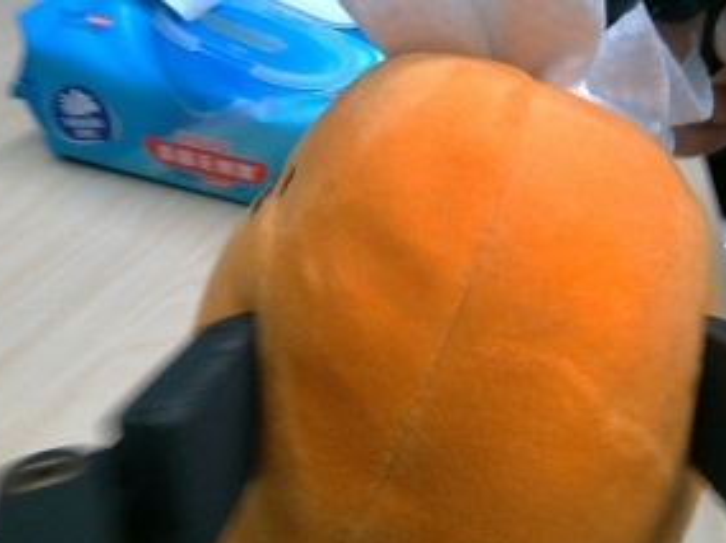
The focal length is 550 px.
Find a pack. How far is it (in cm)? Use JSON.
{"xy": [197, 105], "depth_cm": 24.1}
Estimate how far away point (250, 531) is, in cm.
8.2
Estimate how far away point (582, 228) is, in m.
0.075
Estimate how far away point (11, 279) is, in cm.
21.8
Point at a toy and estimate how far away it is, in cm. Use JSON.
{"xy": [467, 335], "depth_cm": 7.3}
